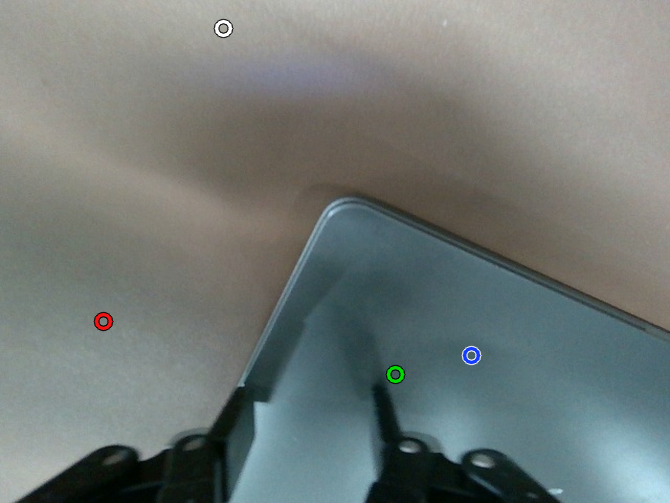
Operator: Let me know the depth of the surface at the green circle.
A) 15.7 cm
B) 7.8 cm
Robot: A
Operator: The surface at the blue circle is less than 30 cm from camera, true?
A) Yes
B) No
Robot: A
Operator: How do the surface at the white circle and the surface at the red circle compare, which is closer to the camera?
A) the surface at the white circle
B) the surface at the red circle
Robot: A
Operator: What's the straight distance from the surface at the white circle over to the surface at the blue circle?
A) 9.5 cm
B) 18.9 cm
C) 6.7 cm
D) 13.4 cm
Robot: D
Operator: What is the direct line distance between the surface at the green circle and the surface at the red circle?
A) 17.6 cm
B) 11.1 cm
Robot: B
